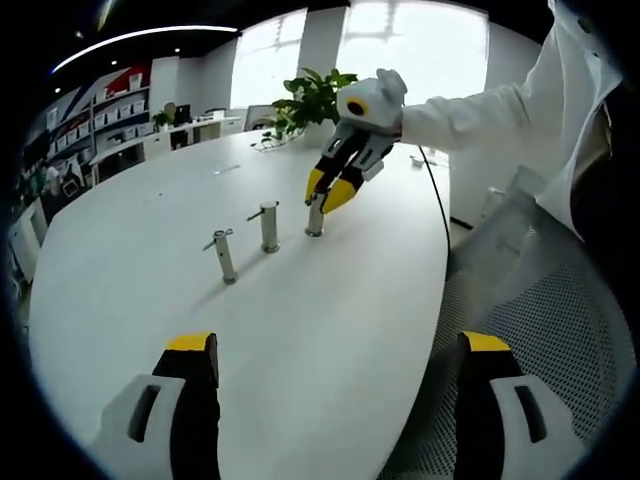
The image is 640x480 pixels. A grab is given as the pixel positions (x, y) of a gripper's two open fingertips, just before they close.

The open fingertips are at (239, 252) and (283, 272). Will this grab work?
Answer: No

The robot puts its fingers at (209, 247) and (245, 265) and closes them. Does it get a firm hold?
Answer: Yes

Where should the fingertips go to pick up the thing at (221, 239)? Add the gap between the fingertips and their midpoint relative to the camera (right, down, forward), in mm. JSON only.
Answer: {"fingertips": [[211, 254], [236, 263]], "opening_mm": 35, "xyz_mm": [-116, 16, 200]}

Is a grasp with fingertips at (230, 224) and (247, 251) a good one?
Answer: No

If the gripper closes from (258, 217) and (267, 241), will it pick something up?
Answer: Yes

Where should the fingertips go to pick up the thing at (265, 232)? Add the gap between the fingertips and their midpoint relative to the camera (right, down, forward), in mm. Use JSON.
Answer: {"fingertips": [[250, 222], [284, 234]], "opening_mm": 52, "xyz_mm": [-82, -19, 251]}

